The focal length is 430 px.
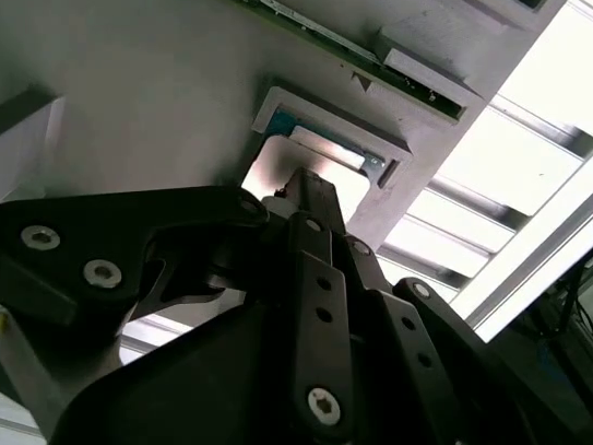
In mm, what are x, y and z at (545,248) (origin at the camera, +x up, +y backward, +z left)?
(-12, -206, -116)

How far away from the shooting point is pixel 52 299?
0.223ft

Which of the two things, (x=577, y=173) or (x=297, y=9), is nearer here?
(x=297, y=9)

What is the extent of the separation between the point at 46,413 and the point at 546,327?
108.1 cm

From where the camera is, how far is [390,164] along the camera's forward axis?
163 millimetres

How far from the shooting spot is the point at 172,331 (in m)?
0.236

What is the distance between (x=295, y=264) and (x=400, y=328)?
2.7 centimetres

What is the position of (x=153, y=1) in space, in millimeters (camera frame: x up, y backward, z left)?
(73, -141, 48)

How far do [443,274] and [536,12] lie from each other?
12.7cm

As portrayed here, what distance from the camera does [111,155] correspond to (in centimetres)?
17.0

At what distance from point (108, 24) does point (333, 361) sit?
13.5 centimetres

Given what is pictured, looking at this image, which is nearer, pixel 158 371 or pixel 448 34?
pixel 158 371

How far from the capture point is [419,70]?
13.2cm

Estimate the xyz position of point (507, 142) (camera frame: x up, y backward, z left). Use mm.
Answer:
(32, -176, -84)

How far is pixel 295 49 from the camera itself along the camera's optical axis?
0.150 m

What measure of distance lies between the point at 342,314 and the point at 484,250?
0.471ft

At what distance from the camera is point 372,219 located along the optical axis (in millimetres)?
187

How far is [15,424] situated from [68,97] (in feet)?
0.815

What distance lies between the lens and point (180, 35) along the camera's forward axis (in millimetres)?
147

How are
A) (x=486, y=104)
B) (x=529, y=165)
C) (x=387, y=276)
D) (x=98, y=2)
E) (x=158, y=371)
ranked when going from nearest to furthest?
(x=158, y=371)
(x=98, y=2)
(x=486, y=104)
(x=529, y=165)
(x=387, y=276)

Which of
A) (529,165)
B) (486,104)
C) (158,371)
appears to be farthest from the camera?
(529,165)

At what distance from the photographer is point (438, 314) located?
0.113m

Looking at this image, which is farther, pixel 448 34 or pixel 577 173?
pixel 577 173
